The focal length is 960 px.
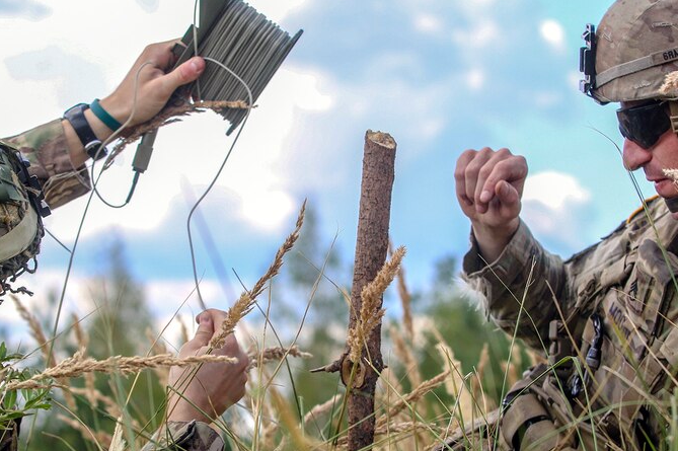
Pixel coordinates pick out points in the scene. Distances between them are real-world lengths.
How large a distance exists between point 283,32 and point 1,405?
78.9 inches

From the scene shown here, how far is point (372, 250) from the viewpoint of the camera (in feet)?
9.18

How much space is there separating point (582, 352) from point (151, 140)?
1.91 metres

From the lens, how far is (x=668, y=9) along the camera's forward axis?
3741 millimetres

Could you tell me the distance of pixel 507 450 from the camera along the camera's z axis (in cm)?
337

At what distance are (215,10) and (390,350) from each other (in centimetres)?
157

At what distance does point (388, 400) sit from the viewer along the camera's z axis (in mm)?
2419

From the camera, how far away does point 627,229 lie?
4.20 meters

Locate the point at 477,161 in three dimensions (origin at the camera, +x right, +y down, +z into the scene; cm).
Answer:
(53, -24, 369)

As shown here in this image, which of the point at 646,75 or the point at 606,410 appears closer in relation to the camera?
the point at 606,410

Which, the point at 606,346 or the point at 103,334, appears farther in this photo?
the point at 606,346

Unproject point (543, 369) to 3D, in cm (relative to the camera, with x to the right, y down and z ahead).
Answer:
(81, 57, 379)

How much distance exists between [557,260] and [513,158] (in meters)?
0.95

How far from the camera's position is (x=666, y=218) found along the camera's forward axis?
13.1 feet

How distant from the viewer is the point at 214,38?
3645mm

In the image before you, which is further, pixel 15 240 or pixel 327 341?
pixel 327 341

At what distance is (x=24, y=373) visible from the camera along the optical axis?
2038 mm

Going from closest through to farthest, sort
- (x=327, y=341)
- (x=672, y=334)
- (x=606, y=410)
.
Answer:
(x=606, y=410) → (x=672, y=334) → (x=327, y=341)

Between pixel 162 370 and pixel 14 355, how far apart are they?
1823 millimetres

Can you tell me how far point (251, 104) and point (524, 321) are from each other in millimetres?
1591

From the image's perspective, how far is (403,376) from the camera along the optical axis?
12.3ft

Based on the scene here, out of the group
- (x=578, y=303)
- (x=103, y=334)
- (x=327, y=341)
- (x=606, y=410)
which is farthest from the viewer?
(x=327, y=341)

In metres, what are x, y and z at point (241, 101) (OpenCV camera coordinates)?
(-0.36, -0.46, 3.57)
